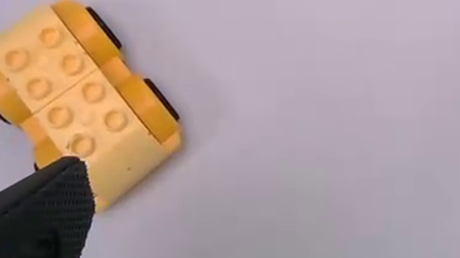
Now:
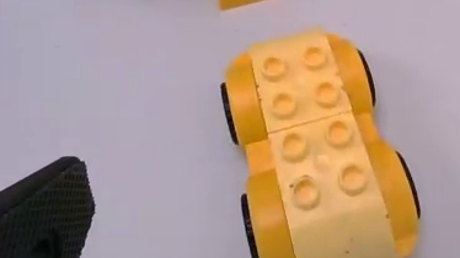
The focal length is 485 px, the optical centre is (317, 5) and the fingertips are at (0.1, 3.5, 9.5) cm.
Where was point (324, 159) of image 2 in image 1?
[87, 115]
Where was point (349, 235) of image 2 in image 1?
[126, 157]
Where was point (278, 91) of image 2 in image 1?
[28, 78]
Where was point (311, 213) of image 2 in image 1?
[92, 156]
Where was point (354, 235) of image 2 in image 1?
[130, 155]
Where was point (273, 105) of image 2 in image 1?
[28, 90]
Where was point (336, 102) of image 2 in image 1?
[81, 67]
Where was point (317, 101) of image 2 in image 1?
[65, 72]
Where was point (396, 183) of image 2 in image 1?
[150, 105]
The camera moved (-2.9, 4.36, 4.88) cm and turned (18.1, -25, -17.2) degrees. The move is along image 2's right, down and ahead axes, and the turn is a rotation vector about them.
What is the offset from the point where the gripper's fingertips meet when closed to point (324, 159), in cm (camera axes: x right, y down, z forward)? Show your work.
Same point in image 1: (87, 115)
Lens distortion: small
Without the rotation = (87, 115) rotated by (-18.1, 25, 17.2) degrees = (257, 225)
Parallax in x = 257 - 324 = -67 px
Pixels from centre = 257 - 317 = -60 px
Depth = (focal length · move right - pixels from centre · move ahead) / parallax = (485 · (-2.9) - (-60) · 4.88) / (-67) = (-1406.5 - (-292.8)) / (-67) = -1113.7 / (-67) = 16.6 cm
Right of the camera = (x - centre x) · depth / focal length = (324 - 317) · 16.6 / 485 = 0.2 cm
Down from the camera = (y - centre y) · depth / focal length = (159 - 5) · 16.6 / 485 = 5.3 cm
From the fingertips = (right, down, depth) - fingertips = (0.2, 5.3, 16.6) - (0.1, 3.5, 9.5) = (0.1, 1.8, 7.1) cm
If I closed now, would that point be between the fingertips? no
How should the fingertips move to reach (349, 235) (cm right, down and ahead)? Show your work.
Same point in image 1: (126, 157)
Lens distortion: small
Without the rotation = (126, 157) rotated by (-18.1, 25, 17.2) degrees = (274, 286)
Parallax in x = 274 - 349 = -75 px
Pixels from centre = 274 - 317 = -43 px
Depth = (focal length · move right - pixels from centre · move ahead) / parallax = (485 · (-2.9) - (-43) · 4.88) / (-75) = (-1406.5 - (-209.84)) / (-75) = -1196.66 / (-75) = 16.0 cm
Right of the camera = (x - centre x) · depth / focal length = (349 - 317) · 16.0 / 485 = 1.1 cm
Down from the camera = (y - centre y) · depth / focal length = (235 - 5) · 16.0 / 485 = 7.6 cm
From the fingertips = (right, down, depth) - fingertips = (1.1, 7.6, 16.0) - (0.1, 3.5, 9.5) = (1.0, 4.1, 6.5) cm
If I closed now, would that point be between the fingertips? no
